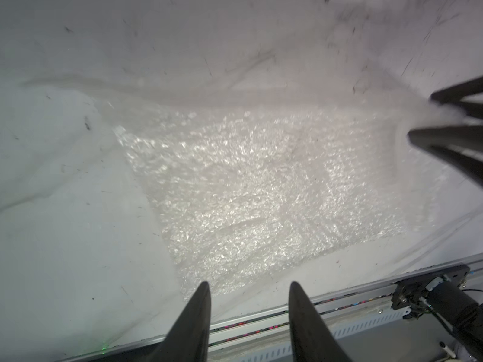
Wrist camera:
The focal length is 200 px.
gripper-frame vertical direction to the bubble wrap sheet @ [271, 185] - down
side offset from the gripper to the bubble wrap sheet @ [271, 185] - right 2.1 centimetres
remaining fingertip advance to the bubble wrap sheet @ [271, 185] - 14.2 centimetres
